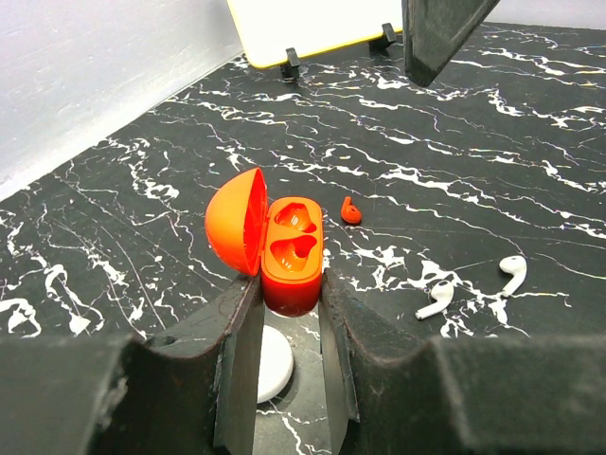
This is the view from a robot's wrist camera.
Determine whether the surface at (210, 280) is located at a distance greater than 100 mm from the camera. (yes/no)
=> yes
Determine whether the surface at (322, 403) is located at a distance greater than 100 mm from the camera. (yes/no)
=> yes
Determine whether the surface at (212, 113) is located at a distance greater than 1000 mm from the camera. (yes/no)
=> no
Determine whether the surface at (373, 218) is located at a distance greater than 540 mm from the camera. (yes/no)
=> no
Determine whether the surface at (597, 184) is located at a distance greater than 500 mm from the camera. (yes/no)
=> no
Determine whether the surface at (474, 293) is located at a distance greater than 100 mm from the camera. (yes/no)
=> yes
